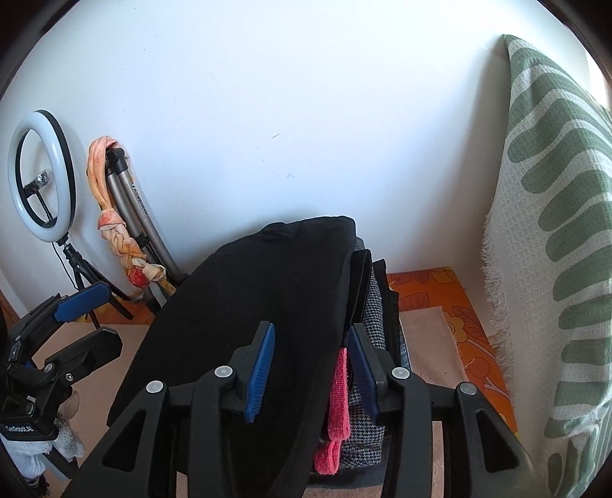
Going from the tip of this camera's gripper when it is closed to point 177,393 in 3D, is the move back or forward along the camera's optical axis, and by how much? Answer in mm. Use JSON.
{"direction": "back", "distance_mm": 63}

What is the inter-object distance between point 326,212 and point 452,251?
233 mm

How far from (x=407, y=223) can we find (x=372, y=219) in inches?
2.22

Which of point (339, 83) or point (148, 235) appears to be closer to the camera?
point (339, 83)

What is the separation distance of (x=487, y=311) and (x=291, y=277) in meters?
0.307

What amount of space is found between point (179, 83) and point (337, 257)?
0.286 metres

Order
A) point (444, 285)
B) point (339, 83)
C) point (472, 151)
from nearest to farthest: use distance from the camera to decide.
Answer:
1. point (339, 83)
2. point (472, 151)
3. point (444, 285)

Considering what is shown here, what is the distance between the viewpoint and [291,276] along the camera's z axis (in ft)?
0.653

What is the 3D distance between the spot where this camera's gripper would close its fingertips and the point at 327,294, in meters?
0.044

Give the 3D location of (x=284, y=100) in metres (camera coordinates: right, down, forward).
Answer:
(-0.026, -0.189, 0.221)

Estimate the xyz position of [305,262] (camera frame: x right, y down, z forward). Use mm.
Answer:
(-1, -3, 207)

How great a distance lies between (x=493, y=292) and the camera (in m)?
0.247

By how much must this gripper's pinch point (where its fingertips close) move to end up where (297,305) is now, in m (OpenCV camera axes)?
(-0.008, -0.008, 0.038)

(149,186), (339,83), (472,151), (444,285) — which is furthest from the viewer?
(444,285)

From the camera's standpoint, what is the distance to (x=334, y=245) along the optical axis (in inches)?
8.43

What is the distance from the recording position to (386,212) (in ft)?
1.028

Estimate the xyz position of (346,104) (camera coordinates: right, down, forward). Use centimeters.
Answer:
(4.5, -18.7, 22.2)

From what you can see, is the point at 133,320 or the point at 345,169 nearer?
the point at 345,169

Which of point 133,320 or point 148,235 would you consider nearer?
point 148,235

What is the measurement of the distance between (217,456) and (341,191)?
30.0 cm

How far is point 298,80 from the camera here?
20.4 centimetres

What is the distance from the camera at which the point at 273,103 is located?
22.3 cm

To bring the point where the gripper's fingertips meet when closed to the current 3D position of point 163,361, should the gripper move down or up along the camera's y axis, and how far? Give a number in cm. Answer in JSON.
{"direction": "down", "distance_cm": 3.5}

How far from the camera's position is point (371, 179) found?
283 mm

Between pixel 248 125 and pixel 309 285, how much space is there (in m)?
0.205

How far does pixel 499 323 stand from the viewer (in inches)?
9.14

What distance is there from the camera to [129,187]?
0.764ft
